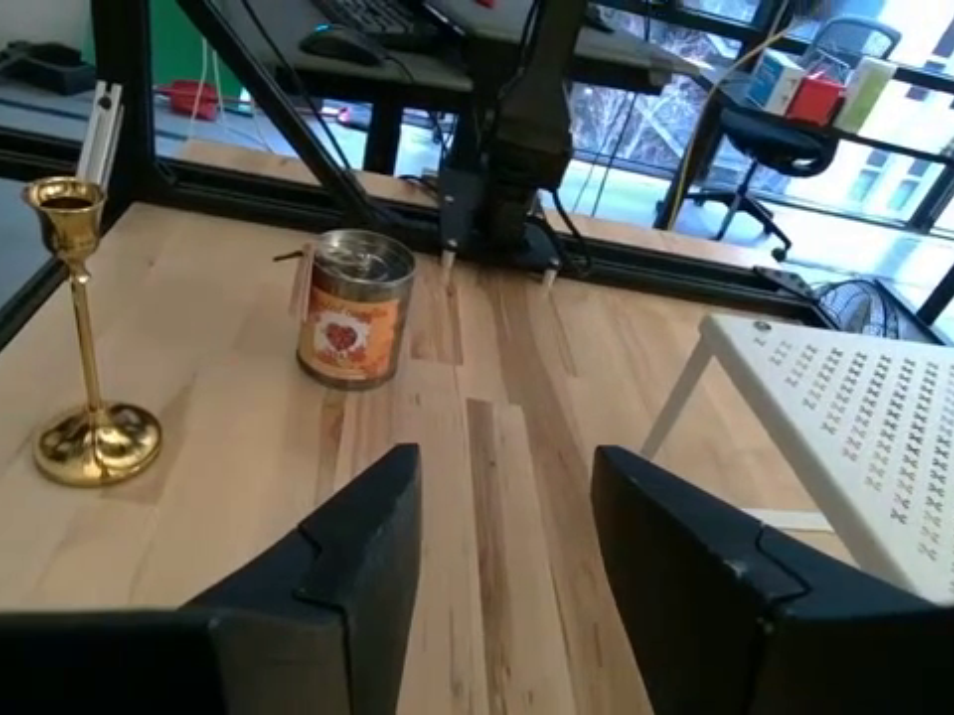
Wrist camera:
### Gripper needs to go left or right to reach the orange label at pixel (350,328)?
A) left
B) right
A

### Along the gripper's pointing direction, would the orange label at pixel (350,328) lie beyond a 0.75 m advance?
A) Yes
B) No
B

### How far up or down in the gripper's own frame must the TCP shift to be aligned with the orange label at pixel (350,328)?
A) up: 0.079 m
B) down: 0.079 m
B

